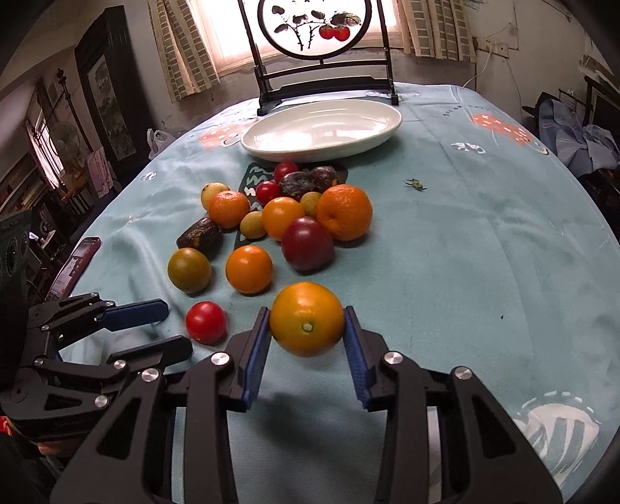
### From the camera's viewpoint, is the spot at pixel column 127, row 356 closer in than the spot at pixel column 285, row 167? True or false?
True

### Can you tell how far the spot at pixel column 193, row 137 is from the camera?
50.3 cm

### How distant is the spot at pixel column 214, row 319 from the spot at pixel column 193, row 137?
53.9 cm

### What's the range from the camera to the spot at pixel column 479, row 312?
12.4 cm

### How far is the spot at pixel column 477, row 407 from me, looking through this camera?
4.9 cm

